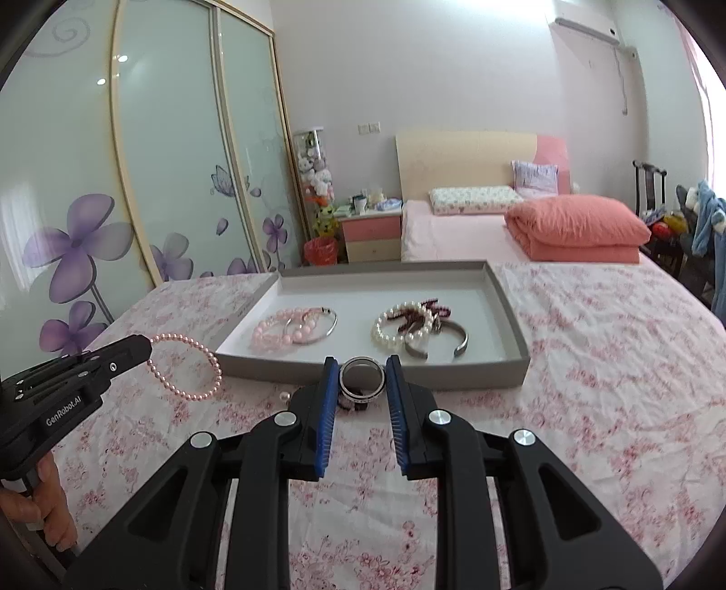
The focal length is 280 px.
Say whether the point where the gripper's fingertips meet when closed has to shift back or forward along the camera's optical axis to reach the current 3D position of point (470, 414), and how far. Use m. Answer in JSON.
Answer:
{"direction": "forward", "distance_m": 0.073}

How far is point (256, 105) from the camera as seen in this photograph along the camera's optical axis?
5.066 feet

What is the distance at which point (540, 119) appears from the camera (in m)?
1.627

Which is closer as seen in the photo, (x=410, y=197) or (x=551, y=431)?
(x=551, y=431)

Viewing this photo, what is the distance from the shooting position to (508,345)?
254 mm

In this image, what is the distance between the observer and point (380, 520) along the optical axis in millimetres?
137

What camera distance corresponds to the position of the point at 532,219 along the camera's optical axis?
3.334ft

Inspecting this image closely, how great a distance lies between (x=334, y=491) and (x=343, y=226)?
1.991 m

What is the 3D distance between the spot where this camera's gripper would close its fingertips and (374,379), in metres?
0.006

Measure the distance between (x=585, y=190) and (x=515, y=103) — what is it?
1008mm

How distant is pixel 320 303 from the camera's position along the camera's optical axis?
0.391 m

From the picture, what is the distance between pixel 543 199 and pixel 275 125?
193.8cm

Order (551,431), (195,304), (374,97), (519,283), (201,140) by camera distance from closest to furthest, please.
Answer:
1. (551,431)
2. (519,283)
3. (195,304)
4. (201,140)
5. (374,97)

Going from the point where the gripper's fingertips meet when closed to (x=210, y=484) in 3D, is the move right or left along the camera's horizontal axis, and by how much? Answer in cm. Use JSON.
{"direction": "left", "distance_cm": 4.1}

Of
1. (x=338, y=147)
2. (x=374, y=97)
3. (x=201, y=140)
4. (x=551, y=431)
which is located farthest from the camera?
(x=338, y=147)

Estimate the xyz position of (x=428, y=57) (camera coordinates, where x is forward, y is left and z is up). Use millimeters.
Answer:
(1569, -520, 1864)

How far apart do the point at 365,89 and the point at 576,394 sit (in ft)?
7.733

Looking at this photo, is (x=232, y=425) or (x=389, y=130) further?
(x=389, y=130)

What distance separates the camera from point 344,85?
1.791 m

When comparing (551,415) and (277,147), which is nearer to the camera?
(551,415)

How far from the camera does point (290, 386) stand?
0.260 meters

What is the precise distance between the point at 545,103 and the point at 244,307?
2.610 meters

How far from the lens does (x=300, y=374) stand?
0.248 metres

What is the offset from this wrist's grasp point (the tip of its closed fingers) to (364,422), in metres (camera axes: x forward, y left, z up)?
(0.085, 0.000, -0.068)

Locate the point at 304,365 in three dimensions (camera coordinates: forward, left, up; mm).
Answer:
(239, 52, -62)

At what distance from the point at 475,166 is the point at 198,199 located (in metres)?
1.922

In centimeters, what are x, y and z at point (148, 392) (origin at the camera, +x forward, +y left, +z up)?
(25.9, 26.9, -12.3)
